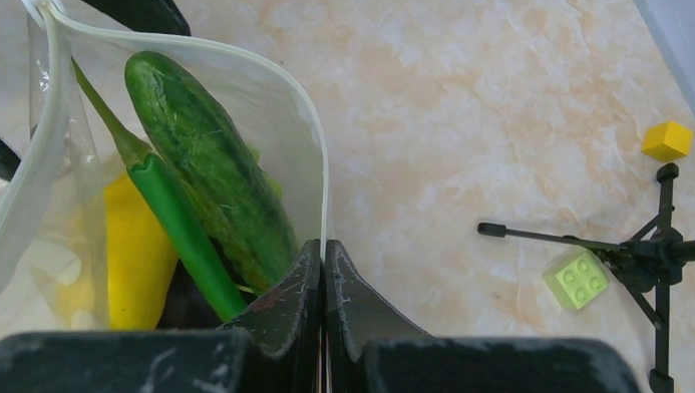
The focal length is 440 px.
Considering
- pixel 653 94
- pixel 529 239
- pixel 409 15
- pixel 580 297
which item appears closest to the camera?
pixel 580 297

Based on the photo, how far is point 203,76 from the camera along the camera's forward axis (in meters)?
0.139

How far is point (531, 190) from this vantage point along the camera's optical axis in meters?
0.381

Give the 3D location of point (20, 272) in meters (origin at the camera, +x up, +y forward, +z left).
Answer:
(-0.022, 0.121, 0.094)

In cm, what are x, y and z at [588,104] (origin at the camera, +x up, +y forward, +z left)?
(8.6, 40.9, -22.6)

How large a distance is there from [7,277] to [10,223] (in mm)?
16

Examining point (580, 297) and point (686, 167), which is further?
point (686, 167)

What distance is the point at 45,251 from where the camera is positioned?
128mm

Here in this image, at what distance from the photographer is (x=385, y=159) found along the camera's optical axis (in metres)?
0.365

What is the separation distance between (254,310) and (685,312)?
1.429 feet

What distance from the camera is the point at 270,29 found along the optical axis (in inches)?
14.66

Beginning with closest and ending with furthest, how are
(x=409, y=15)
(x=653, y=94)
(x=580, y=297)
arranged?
(x=580, y=297)
(x=409, y=15)
(x=653, y=94)

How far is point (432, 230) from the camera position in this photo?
0.359 meters

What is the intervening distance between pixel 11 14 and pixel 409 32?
1.096ft

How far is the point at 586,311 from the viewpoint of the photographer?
1.201 feet

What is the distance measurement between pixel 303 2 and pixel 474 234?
9.91 inches

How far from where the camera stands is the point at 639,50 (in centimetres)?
43.2

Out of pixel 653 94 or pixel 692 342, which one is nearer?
pixel 692 342

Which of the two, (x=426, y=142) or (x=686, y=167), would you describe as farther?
(x=686, y=167)

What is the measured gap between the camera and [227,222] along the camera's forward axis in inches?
6.10

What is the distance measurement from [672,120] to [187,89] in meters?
0.466

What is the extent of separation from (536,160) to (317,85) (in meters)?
0.204

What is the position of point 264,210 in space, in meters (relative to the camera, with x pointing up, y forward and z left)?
(-0.005, 0.160, 0.031)
